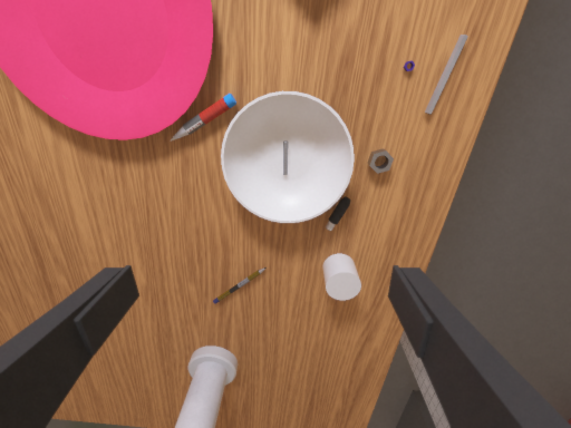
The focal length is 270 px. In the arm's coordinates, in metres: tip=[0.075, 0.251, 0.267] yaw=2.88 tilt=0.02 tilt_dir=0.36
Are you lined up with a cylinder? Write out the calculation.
Cylinder: at (341, 276)
Spot straight below the gripper: (286, 142)
Offset right in the picture ≈ 0.074 m
Offset up in the picture ≈ -0.174 m
Picture right, in the arm's axes = (cos(yaw), sin(yaw)) = (cos(2.88), sin(2.88)) = (-0.966, 0.259)
Picture up, in the arm's axes = (-sin(yaw), cos(yaw)) = (-0.259, -0.966)
Move = offset right * picture right + offset up * picture up = 0.074 * (-0.966, 0.259) + (-0.174) * (-0.259, -0.966) = (-0.026, 0.187) m
Goal = tip + move = (0.075, 0.251) + (-0.026, 0.187) = (0.049, 0.438) m
Distance to move = sqrt((-0.026)^2 + 0.187^2) = 0.189 m
Lined up (within 0.02 m)? 0.189 >= 0.02, so no
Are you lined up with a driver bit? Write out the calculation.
Driver bit: at (284, 157)
Spot straight below the gripper: (286, 142)
Offset right in the picture ≈ -0.002 m
Offset up in the picture ≈ -0.018 m
Picture right, in the arm's axes = (cos(yaw), sin(yaw)) = (cos(2.88), sin(2.88)) = (-0.966, 0.259)
Picture up, in the arm's axes = (-sin(yaw), cos(yaw)) = (-0.259, -0.966)
Move = offset right * picture right + offset up * picture up = -0.002 * (-0.966, 0.259) + (-0.018) * (-0.259, -0.966) = (0.007, 0.017) m
Goal = tip + move = (0.075, 0.251) + (0.007, 0.017) = (0.082, 0.268) m
Distance to move = sqrt(0.007^2 + 0.017^2) = 0.018 m
Lined up (within 0.02 m)? 0.018 < 0.02, so yes
